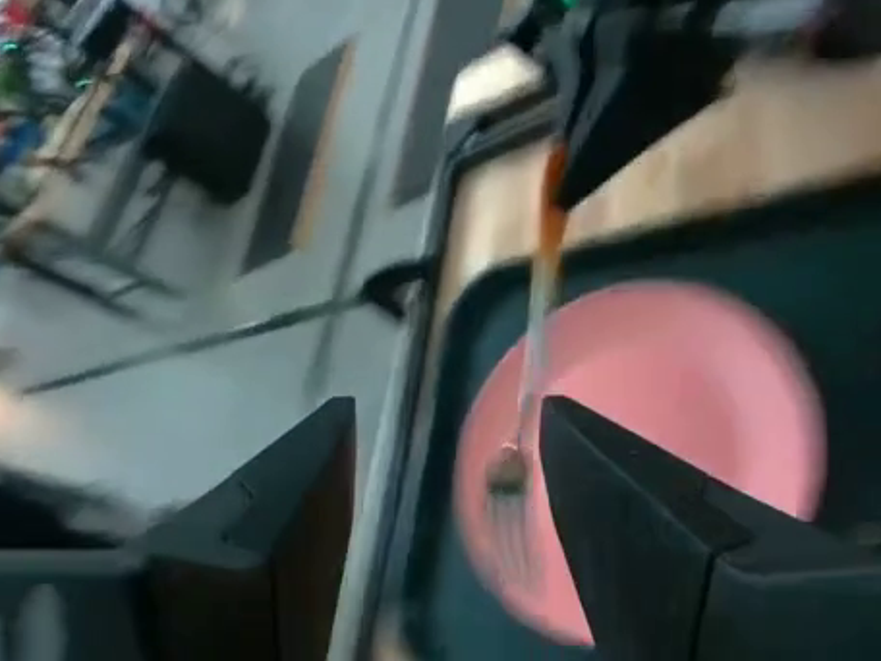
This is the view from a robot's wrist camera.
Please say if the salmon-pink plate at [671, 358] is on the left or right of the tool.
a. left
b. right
b
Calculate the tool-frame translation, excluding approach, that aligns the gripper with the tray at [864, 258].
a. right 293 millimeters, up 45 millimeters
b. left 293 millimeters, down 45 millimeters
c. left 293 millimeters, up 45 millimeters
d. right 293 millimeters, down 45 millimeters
d
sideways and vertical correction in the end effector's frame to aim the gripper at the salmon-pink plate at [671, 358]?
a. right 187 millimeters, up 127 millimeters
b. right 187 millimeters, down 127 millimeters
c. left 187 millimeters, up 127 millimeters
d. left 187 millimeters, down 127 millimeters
b
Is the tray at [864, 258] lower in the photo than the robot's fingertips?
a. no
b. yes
a
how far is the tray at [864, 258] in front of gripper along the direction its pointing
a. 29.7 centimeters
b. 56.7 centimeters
a
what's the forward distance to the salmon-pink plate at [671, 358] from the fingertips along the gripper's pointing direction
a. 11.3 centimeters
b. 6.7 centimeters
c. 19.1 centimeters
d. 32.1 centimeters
d
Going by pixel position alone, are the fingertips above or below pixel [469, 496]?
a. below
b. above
b
